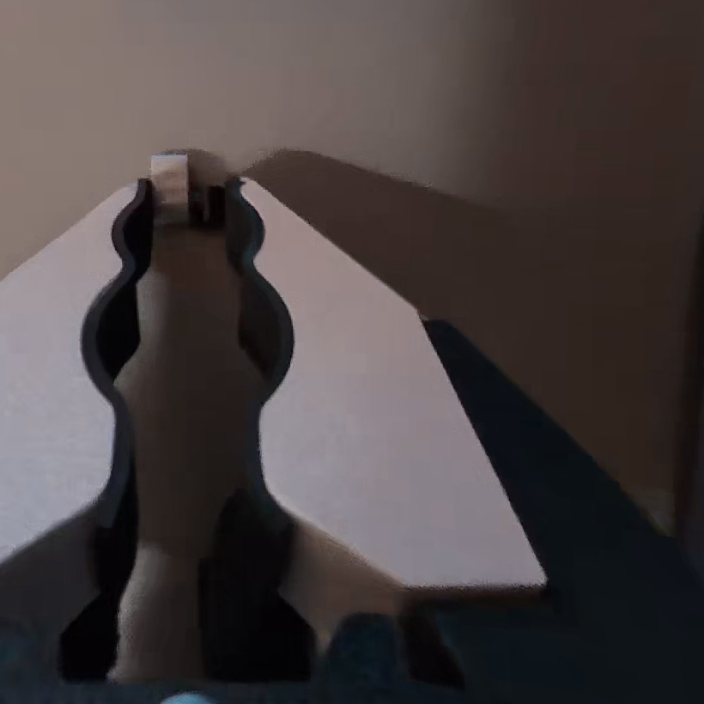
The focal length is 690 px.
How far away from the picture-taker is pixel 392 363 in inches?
3.62

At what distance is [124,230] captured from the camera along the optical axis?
109mm

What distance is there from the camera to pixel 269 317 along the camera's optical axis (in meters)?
0.099

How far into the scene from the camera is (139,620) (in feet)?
0.490

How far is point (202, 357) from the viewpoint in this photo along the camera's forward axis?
149 millimetres

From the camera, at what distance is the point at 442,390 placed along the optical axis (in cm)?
9.0

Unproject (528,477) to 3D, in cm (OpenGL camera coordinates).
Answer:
(1.7, -1.2, -8.1)

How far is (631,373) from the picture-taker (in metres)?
0.161

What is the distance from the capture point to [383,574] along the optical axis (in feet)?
0.227

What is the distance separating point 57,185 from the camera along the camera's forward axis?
0.143m
